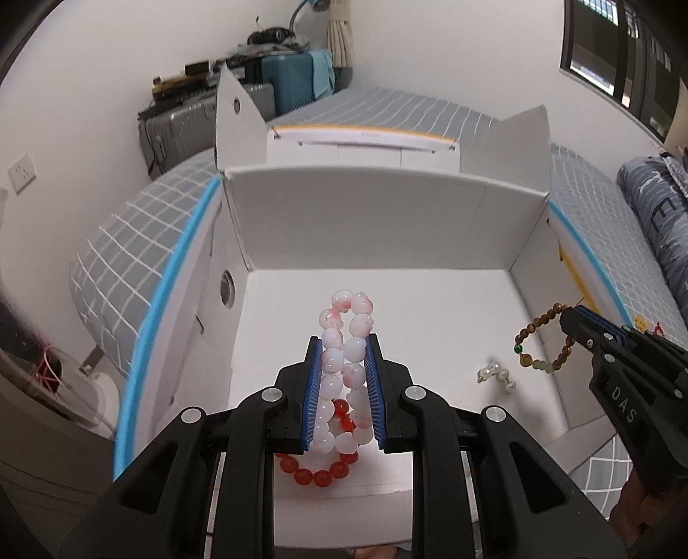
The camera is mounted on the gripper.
The distance from the camera to the surface at (x=403, y=241) is 0.262 m.
The direct distance between the surface at (x=400, y=73) and the surface at (x=354, y=96) works out to 0.284 m.
The distance from the camera to the surface at (x=529, y=399) is 0.191 m.
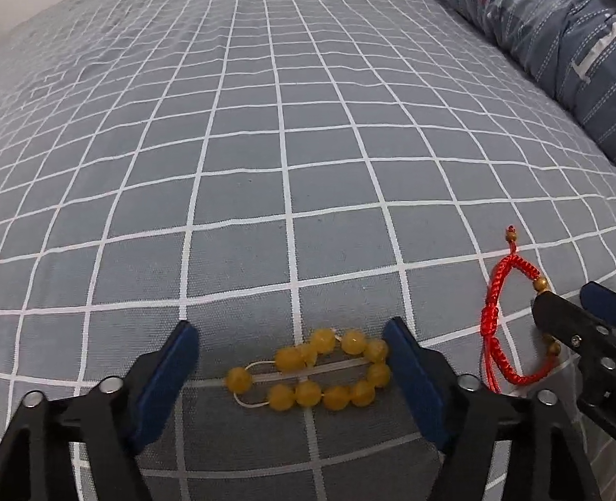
The distance from the camera to the surface at (x=480, y=207) is 0.161 m.
The direct distance between the surface at (x=480, y=207) and the surface at (x=429, y=41) works out to 0.338 m.
The distance from the camera to the surface at (x=81, y=176) is 0.157 m.
